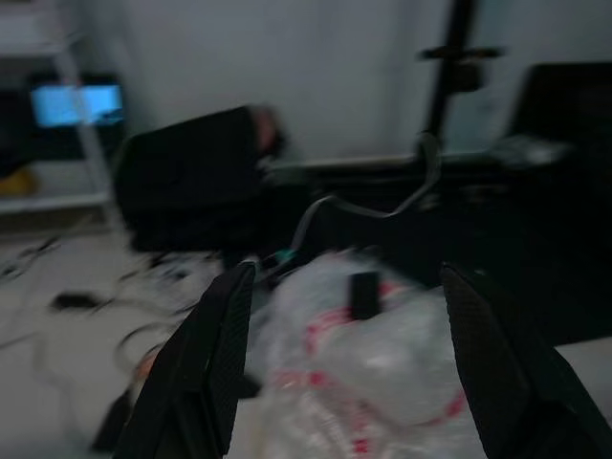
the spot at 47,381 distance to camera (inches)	36.3
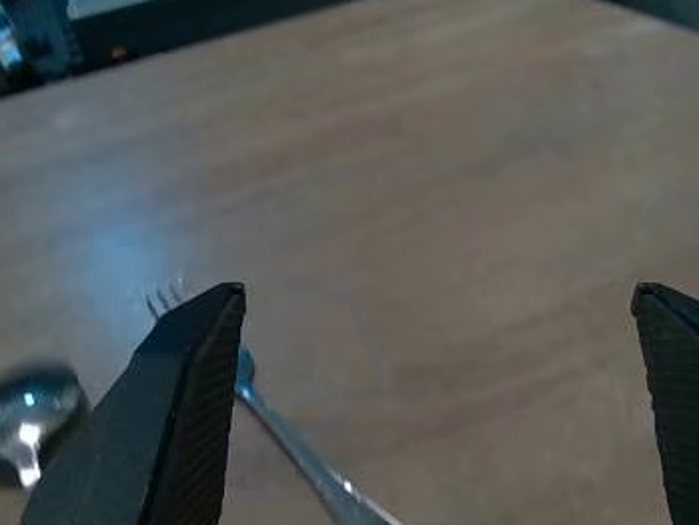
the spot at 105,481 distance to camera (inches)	2.9
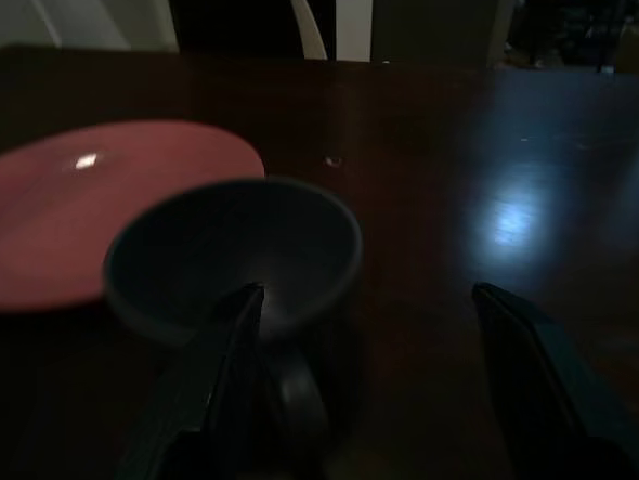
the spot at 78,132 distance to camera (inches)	14.7
